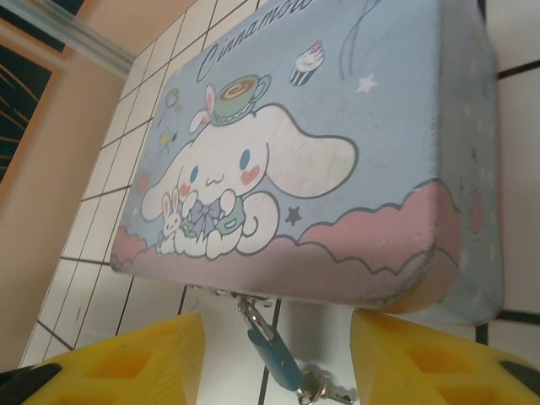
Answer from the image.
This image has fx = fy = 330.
camera range to pixel [67, 361]: 66 millimetres
viewer distance to pixel [371, 251]: 74 millimetres
distant one of pixel [387, 283], pixel [507, 310]: Pixel [507, 310]
